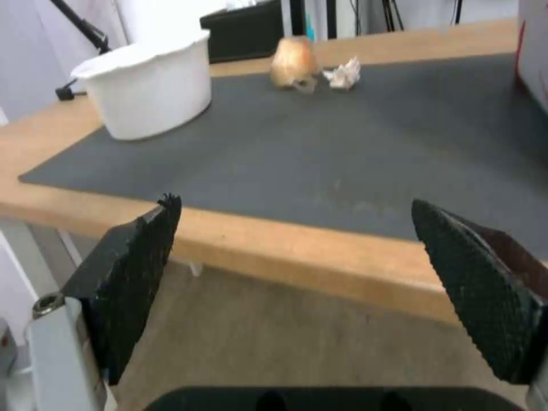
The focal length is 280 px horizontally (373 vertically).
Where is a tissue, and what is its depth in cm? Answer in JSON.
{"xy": [342, 75], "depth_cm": 44.3}
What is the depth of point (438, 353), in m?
0.895
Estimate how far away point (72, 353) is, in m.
0.060
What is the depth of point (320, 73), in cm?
52.7
